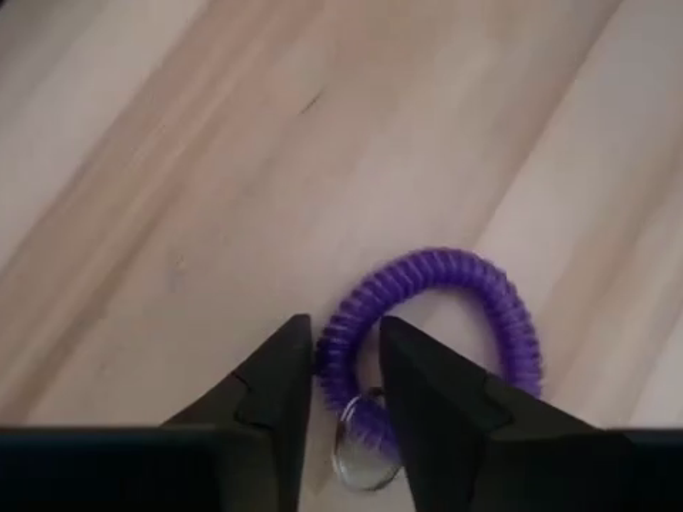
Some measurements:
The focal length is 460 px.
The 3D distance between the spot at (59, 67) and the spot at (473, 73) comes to 4.2 in.
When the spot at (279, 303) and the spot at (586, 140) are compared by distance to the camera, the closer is the spot at (279, 303).
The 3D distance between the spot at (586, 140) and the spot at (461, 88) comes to 1.5 in.
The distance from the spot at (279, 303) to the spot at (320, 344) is 0.5 in.
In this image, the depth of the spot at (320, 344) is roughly 4.3 in.
